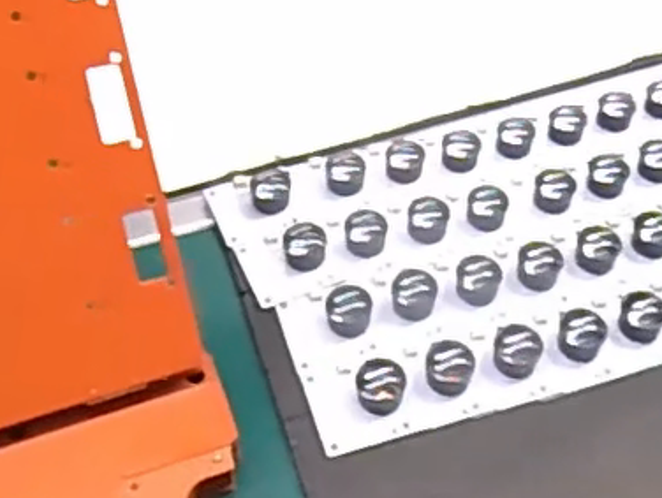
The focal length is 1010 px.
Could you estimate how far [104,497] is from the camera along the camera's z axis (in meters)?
0.41

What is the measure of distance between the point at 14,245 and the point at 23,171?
3.0cm

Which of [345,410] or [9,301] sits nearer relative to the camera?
[9,301]

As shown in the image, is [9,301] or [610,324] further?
[610,324]

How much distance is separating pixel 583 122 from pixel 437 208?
120mm

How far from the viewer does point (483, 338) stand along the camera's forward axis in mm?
493

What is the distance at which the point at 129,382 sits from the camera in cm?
42.4

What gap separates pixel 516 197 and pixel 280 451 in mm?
196

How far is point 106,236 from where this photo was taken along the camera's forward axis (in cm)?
41.6

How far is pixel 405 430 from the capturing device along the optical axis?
0.46 m

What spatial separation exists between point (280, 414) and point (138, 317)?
0.09m

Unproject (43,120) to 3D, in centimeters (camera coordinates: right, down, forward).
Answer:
(-11.6, -5.2, 40.3)

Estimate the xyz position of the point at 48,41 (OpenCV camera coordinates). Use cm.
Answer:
(-11.3, -8.3, 39.8)

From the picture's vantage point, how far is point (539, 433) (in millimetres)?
463

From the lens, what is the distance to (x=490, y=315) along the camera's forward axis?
500mm

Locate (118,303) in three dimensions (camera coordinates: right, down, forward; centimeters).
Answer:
(-8.7, 2.2, 42.0)

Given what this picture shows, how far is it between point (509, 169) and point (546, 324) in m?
0.10

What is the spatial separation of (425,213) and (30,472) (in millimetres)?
229

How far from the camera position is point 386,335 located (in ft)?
1.61

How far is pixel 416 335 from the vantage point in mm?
493
